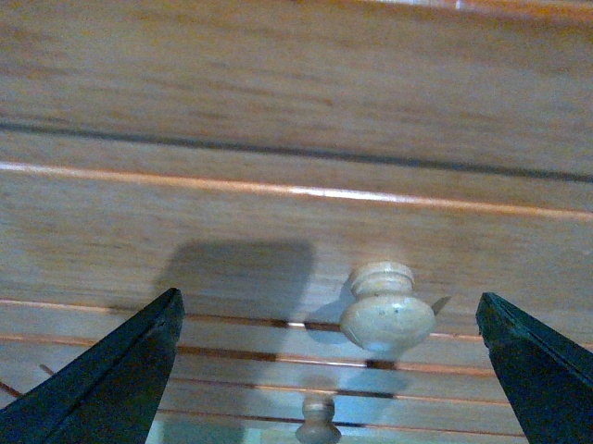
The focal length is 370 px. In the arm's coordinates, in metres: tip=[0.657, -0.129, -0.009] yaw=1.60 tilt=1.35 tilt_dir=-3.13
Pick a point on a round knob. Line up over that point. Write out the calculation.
Round knob: at (386, 309)
Spot straight below the gripper: (328, 304)
Error right in the picture ≈ 0.012 m
Error up in the picture ≈ -0.008 m
Picture right, in the arm's axes = (cos(yaw), sin(yaw)) = (cos(1.60), sin(1.60)) = (-0.029, 1.000)
Picture up, in the arm's axes = (-sin(yaw), cos(yaw)) = (-1.000, -0.029)
Move = error right * picture right + error up * picture up = 0.012 * (-0.029, 1.000) + (-0.008) * (-1.000, -0.029) = (0.008, 0.012) m
Target = tip + move = (0.657, -0.129) + (0.008, 0.012) = (0.665, -0.117) m
Distance to move = sqrt(0.008^2 + 0.012^2) = 0.014 m
Lined up already (within 0.02 m)? 0.014 < 0.02, so yes
